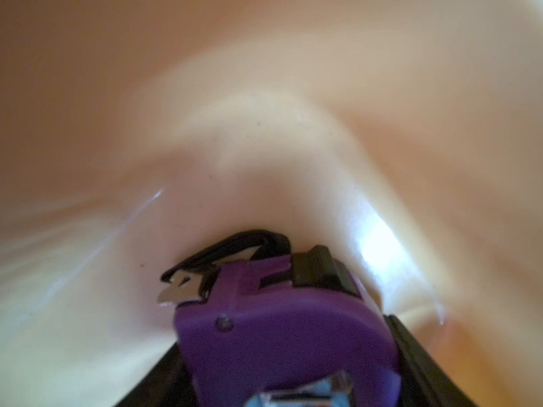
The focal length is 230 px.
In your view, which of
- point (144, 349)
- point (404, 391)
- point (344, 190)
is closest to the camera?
point (404, 391)

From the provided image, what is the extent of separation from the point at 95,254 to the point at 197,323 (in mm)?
56

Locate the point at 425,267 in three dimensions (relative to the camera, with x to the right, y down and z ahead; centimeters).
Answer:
(6.6, 2.5, 9.1)

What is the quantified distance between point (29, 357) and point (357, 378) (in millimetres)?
133

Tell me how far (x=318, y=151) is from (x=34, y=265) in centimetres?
11.4

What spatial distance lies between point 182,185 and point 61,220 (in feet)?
0.152

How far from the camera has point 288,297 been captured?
6.5 centimetres

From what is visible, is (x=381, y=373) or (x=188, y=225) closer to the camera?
(x=381, y=373)

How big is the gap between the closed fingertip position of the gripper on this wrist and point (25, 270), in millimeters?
105

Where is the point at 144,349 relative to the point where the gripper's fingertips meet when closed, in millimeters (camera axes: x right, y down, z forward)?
(-64, 10, 9)

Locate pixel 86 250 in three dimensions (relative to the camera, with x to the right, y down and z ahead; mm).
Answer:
(-69, 16, 94)

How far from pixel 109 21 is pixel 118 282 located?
0.278 ft

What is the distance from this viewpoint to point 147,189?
8.6cm

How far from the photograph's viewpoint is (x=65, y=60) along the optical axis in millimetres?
76

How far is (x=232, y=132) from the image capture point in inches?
3.09

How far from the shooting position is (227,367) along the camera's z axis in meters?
0.065

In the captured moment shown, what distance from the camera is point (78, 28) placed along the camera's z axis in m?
0.074

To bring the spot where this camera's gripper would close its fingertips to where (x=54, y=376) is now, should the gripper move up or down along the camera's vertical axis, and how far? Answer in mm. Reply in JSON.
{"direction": "down", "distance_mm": 22}

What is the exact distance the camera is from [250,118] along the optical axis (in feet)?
0.252

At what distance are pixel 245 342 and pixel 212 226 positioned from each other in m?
0.040

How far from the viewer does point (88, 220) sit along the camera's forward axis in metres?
0.091

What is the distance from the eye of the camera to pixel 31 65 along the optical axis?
77 millimetres

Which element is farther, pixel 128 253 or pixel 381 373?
pixel 128 253

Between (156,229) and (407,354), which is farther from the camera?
(156,229)

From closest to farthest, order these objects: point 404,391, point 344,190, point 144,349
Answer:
point 404,391
point 344,190
point 144,349

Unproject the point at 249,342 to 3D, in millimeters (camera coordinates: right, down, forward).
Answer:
(-6, 36, 64)

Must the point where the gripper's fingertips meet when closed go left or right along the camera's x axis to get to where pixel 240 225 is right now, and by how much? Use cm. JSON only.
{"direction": "left", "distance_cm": 2.1}
